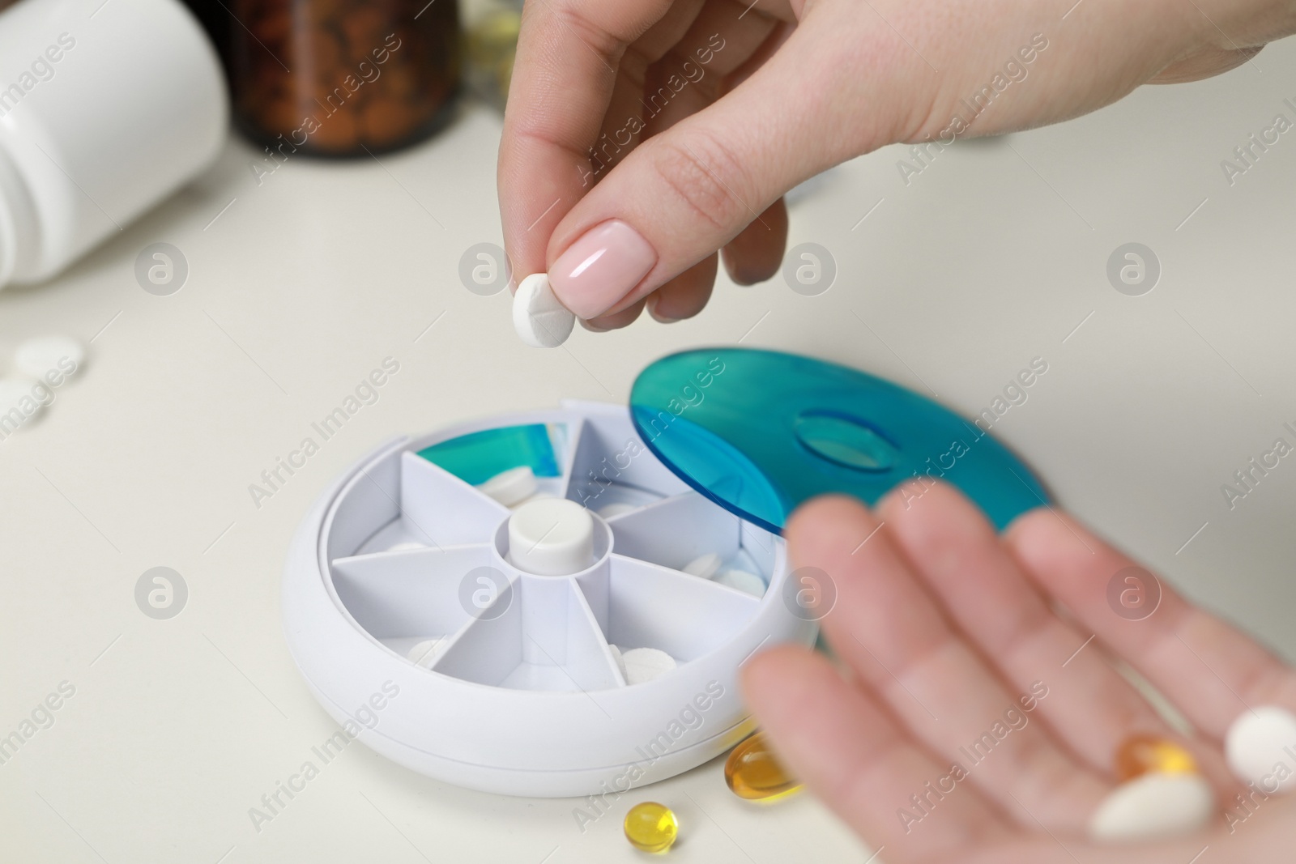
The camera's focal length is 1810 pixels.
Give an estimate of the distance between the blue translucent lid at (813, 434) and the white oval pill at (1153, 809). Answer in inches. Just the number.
5

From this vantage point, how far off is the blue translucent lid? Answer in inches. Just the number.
13

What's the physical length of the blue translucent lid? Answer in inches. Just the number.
3

